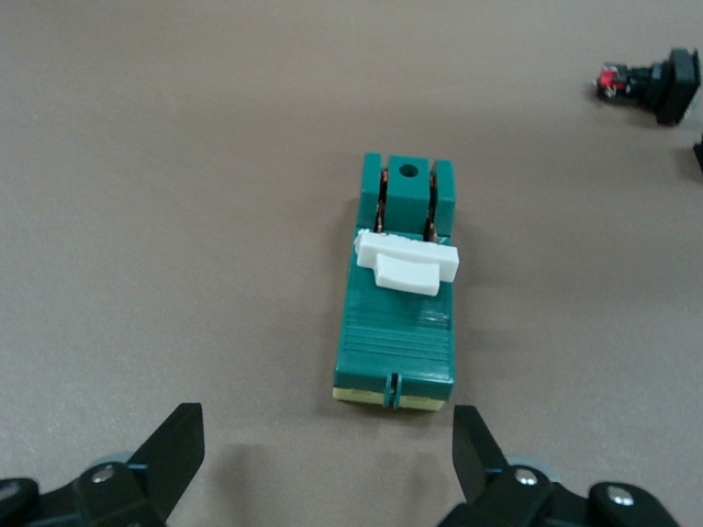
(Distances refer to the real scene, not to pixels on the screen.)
Operator: how far between the point at [104, 73] and the point at [30, 94]
No need to be exact.
Robot: 2 in.
Operator: Pick the farther one: the point at [572, 503] or the point at [104, 73].
Robot: The point at [104, 73].
Operator: In terms of depth, which comes first from the camera: the point at [645, 461] or the point at [190, 51]?
Robot: The point at [645, 461].
Operator: What is the distance between the camera and the point at [30, 94]? No need to be exact.
Robot: 11 in.
Operator: How far off is the point at [253, 216] from whoever took this picture? No need to be exact.
Robot: 9 in.
Operator: How far back from the lens is the point at [344, 124]? No need to be exact.
Robot: 11 in.
Operator: distance from the point at [190, 51] to the point at [645, 461]? No need to be exact.
Robot: 15 in.
